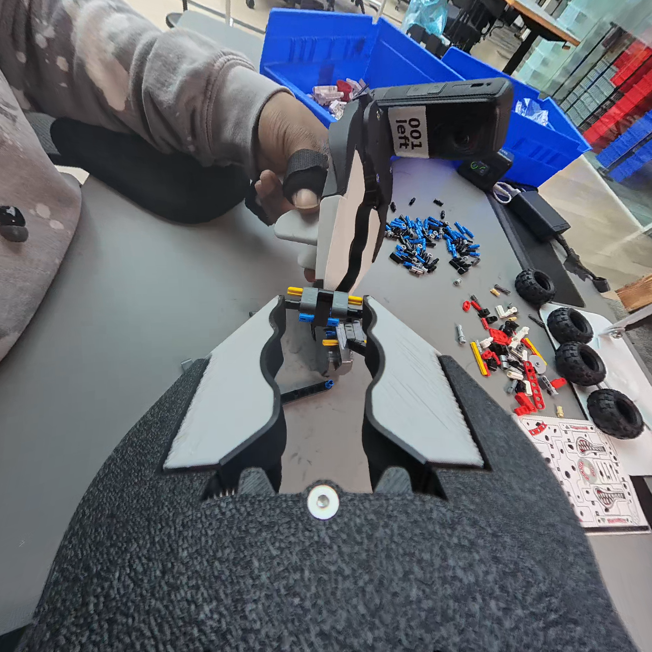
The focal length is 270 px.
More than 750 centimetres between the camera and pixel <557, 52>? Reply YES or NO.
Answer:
NO
